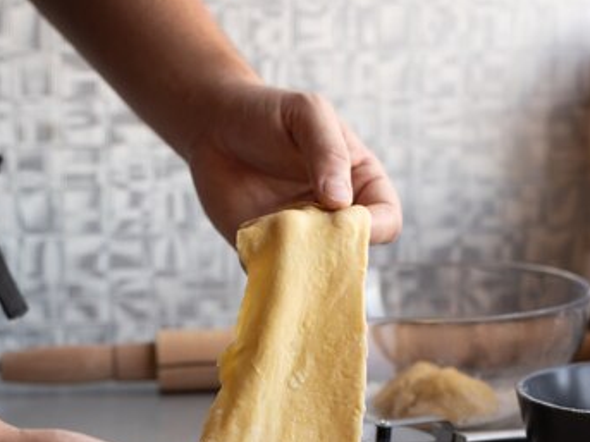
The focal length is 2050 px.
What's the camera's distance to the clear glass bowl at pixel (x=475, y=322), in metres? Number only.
1.45
